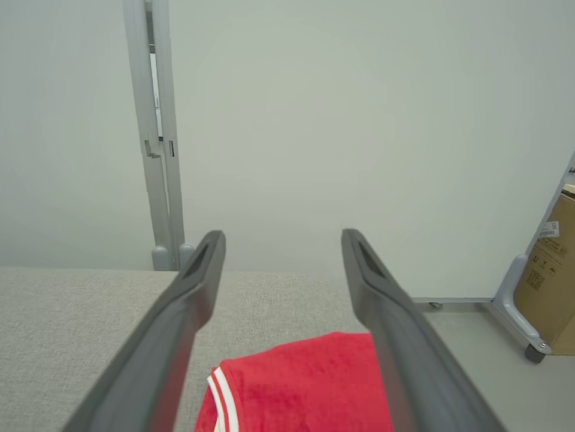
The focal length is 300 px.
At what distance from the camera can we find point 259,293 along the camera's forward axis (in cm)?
39.6

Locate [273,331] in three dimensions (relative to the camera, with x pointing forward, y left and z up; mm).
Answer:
(340, 17, -132)

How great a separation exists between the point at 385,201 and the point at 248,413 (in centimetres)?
57.7

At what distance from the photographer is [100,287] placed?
1.231 feet

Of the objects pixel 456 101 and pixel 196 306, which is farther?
pixel 456 101

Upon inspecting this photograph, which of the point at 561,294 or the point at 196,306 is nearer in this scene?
the point at 196,306

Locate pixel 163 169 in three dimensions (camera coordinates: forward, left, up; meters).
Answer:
(0.632, 0.270, 0.101)

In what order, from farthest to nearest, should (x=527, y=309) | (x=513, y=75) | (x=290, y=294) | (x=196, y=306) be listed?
(x=527, y=309) → (x=513, y=75) → (x=290, y=294) → (x=196, y=306)

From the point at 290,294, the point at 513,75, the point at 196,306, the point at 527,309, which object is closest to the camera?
the point at 196,306

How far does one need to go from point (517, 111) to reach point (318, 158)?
424 millimetres

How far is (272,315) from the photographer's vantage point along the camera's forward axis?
1.185 feet

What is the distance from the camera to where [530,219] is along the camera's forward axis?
0.75 metres

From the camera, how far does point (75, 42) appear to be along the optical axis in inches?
19.98

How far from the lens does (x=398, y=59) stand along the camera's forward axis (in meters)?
0.57

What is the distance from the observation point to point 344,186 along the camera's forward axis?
68.2 cm

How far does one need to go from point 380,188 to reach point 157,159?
0.50m

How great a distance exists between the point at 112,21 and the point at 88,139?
229mm

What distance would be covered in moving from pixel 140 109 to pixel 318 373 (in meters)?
0.57

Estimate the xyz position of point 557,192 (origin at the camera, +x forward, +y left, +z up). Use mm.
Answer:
(718, -640, 56)

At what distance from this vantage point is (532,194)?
0.72 m

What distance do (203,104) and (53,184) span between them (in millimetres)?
380

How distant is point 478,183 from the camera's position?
698 mm

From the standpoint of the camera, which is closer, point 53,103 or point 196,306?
point 196,306
